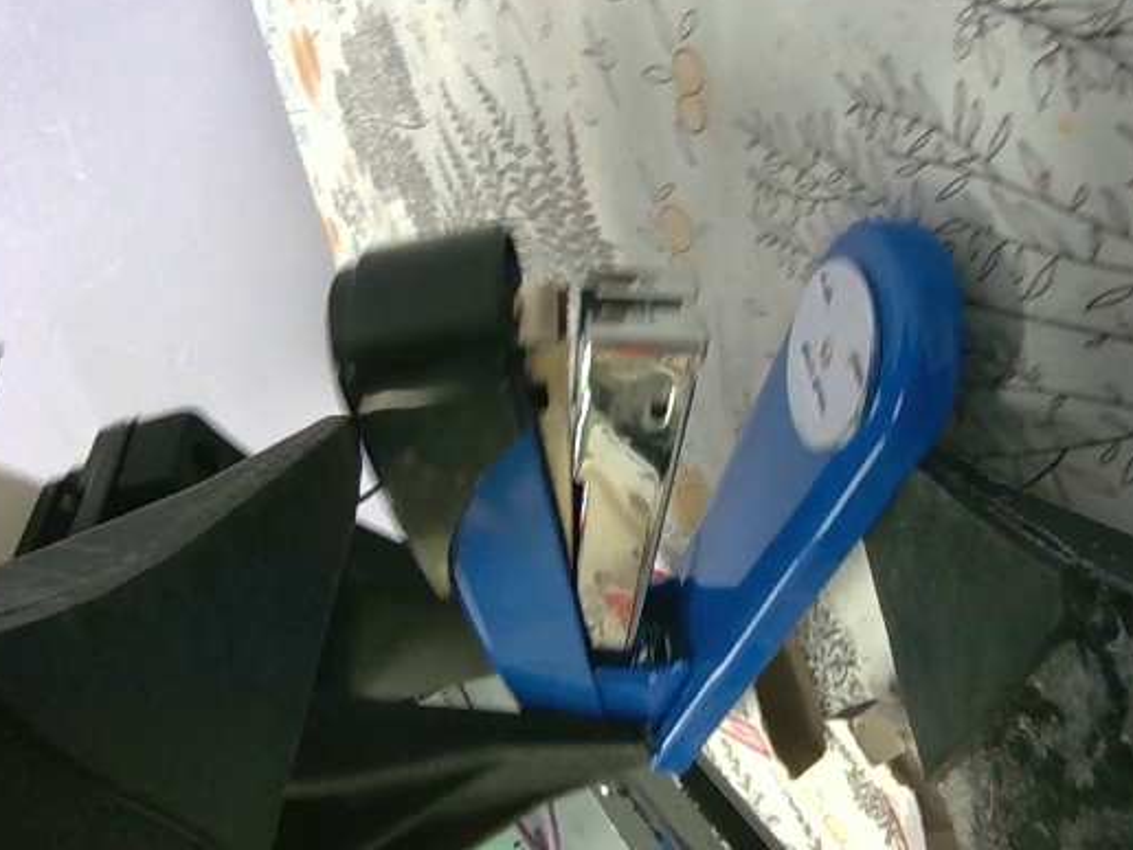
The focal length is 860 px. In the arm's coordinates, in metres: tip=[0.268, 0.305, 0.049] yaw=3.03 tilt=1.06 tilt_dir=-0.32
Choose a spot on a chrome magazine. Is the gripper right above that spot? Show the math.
Chrome magazine: at (635, 422)
Spot straight below the gripper: (605, 440)
Error right in the image ≈ 0.010 m
Error up in the image ≈ 0.014 m
Image right, in the arm's axes = (cos(yaw), sin(yaw)) = (cos(3.03), sin(3.03)) = (-0.994, 0.111)
Image up, in the arm's axes = (-sin(yaw), cos(yaw)) = (-0.111, -0.994)
Move = error right × image right + error up × image up = 0.010 × (-0.994, 0.111) + 0.014 × (-0.111, -0.994) = (-0.011, -0.013) m
Target = tip + move = (0.268, 0.305) + (-0.011, -0.013) = (0.257, 0.292) m
Length of the move = √((-0.011)² + (-0.013)²) = 0.017 m
Lined up (within 0.02 m)? 0.017 < 0.02, so yes
